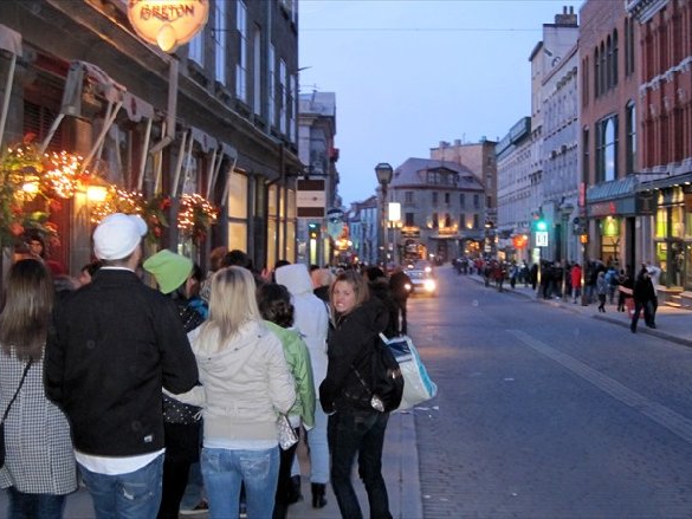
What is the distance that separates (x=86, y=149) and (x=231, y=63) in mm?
10066

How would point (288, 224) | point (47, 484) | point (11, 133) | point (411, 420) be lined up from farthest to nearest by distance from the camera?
point (288, 224) > point (411, 420) > point (11, 133) > point (47, 484)

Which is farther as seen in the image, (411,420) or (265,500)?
(411,420)

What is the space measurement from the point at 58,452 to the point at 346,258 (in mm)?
50060

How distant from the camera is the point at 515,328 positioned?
2652 cm

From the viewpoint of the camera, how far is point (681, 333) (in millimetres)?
23241

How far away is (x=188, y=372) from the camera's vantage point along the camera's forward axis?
4.27 m

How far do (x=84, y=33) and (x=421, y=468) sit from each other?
21.0 ft

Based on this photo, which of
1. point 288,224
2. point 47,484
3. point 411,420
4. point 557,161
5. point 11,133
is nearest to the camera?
point 47,484

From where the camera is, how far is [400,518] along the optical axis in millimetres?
6902

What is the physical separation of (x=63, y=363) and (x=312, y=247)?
39.8 m

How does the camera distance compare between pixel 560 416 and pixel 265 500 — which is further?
pixel 560 416

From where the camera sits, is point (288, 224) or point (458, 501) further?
point (288, 224)

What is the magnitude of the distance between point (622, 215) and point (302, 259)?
1522 cm

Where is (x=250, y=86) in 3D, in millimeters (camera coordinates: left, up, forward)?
(2457, 4431, 24010)

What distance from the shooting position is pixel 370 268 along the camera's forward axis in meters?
12.8

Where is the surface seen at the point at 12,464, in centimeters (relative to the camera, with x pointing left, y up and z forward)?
(157, -96, 443)

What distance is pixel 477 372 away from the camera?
16227 millimetres

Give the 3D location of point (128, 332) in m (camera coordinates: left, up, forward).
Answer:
(0.95, -0.32, 4.10)

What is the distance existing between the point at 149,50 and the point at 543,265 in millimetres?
33668

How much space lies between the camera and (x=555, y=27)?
71.9 metres

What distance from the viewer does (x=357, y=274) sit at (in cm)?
643

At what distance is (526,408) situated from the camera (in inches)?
487
